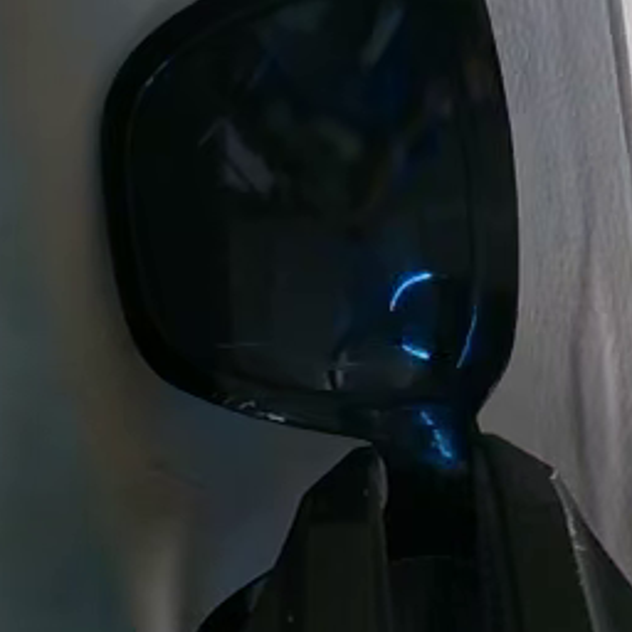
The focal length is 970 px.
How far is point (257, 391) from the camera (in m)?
0.124
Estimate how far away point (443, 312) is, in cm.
12.5
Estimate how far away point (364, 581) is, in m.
0.102
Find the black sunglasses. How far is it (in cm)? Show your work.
Position in the image: (312, 156)
Edge pixels: (155, 365), (514, 313)
Apparent size = sqrt((514 - 155)^2 + (365 - 313)^2) = 363 px
Actual size ≈ 4.7 cm
Distance = focal length * actual size / apparent size = 970 * 4.7 / 363 = 12.6 cm
